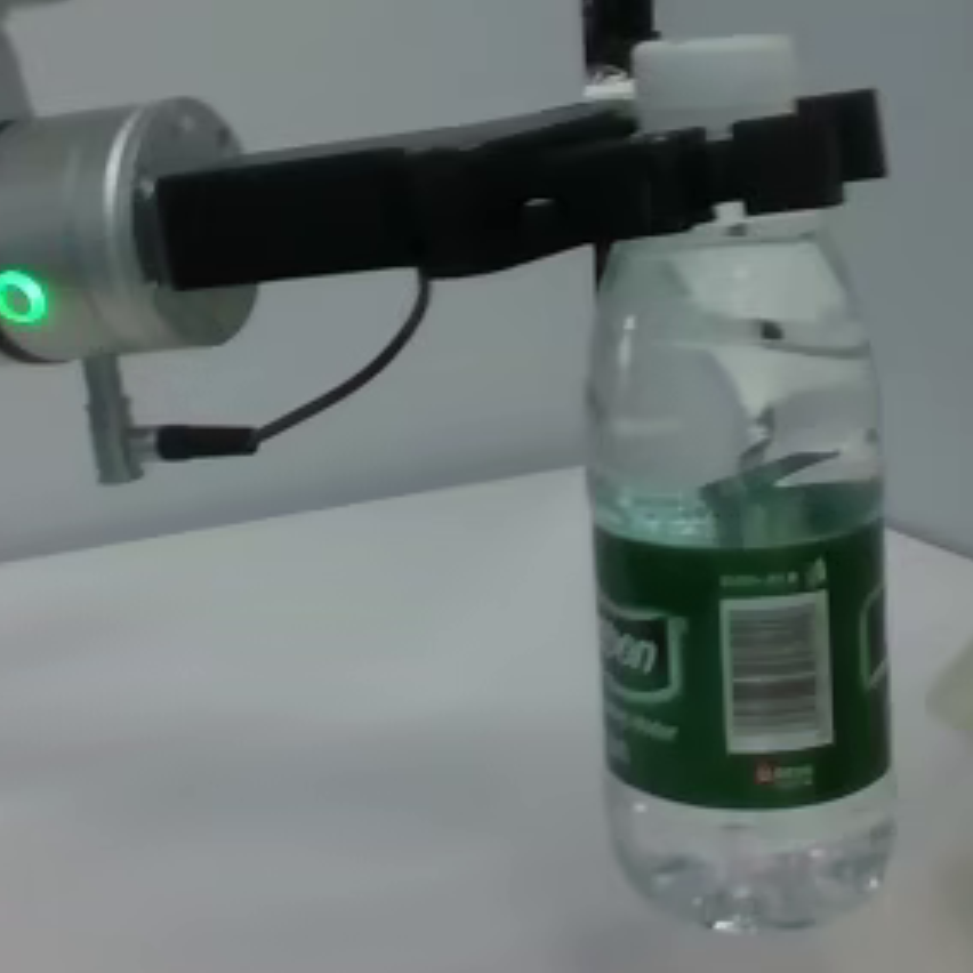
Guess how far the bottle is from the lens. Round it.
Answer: 0.41 m
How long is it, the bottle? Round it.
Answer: 0.15 m
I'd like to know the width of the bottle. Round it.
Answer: 0.06 m
